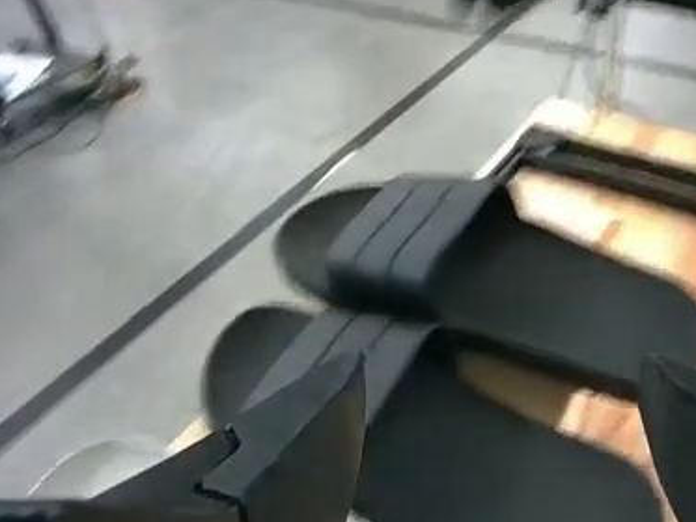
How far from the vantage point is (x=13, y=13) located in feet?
11.72

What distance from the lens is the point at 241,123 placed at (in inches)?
105.56

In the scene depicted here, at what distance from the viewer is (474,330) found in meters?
0.32

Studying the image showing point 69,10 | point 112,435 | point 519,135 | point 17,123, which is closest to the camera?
point 519,135

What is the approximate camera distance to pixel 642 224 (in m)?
0.66

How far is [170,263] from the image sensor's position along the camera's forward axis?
6.799 feet

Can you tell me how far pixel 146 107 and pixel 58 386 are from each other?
5.073ft

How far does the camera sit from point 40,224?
234.5cm

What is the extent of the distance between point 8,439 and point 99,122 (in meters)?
1.61

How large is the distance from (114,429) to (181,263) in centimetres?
60.7

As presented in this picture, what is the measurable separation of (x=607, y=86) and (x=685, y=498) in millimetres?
1419

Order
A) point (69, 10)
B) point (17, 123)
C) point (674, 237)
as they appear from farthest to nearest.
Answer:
point (69, 10) → point (17, 123) → point (674, 237)

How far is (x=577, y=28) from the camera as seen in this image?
9.619 ft

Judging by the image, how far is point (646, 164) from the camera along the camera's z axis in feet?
2.36

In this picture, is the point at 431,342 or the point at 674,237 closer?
the point at 431,342

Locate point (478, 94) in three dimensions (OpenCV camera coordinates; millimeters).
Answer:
(570, -725, 2578)

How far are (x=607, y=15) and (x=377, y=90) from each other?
1813mm

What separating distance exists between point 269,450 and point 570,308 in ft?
0.94

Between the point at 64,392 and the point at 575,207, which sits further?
the point at 64,392

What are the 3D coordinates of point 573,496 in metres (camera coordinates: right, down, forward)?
(0.106, 0.111, 0.269)

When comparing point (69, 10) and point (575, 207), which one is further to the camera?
point (69, 10)

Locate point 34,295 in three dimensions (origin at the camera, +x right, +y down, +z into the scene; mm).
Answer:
(-961, 109, 2061)

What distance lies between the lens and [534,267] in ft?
1.12
